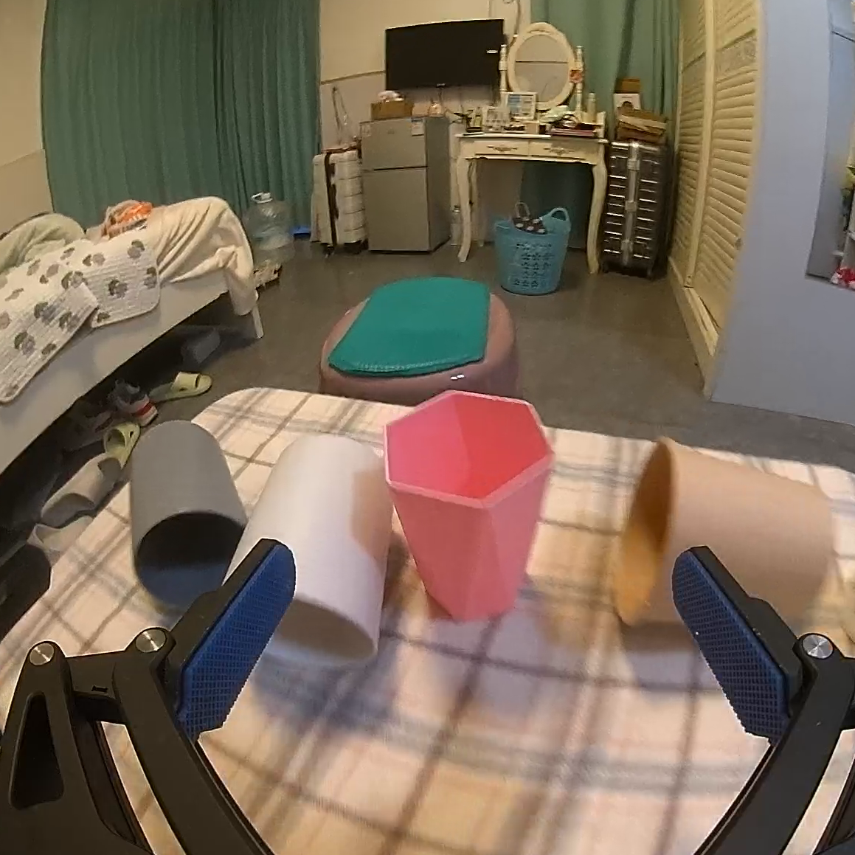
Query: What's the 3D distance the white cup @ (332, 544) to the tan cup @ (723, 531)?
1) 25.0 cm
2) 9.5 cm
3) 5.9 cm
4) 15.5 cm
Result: 4)
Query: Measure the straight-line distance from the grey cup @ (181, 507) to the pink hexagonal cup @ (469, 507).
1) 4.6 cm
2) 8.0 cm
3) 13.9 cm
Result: 3)
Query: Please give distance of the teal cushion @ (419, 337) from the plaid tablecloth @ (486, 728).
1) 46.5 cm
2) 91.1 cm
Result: 1)
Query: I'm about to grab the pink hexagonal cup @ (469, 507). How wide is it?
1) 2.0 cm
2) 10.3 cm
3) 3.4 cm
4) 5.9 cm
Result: 4)
